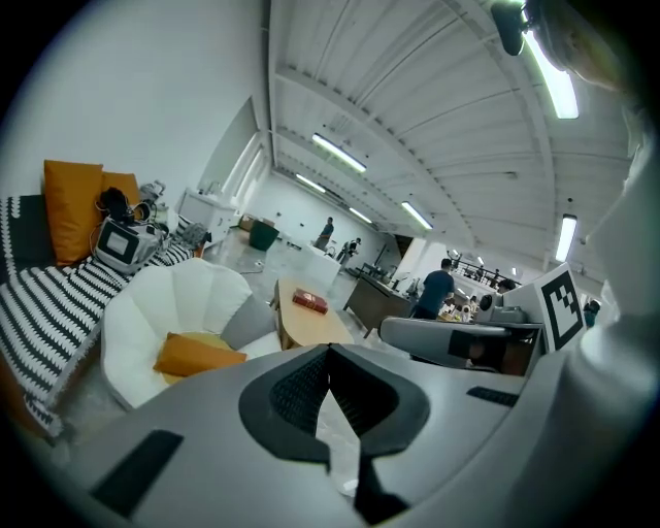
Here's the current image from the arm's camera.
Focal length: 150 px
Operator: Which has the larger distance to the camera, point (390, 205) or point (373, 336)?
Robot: Point (390, 205)
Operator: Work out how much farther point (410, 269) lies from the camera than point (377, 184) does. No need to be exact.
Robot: 1.2m
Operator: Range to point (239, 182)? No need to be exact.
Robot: 3.3m
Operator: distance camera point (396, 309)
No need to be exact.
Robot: 2.0m
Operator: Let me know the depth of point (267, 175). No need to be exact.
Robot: 4.7m
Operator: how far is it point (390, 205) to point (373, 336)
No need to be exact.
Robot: 3.6m
